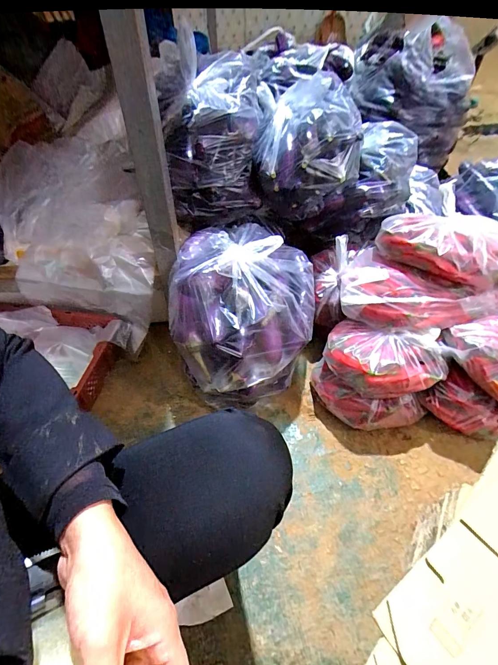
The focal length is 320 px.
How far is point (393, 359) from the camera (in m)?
0.609
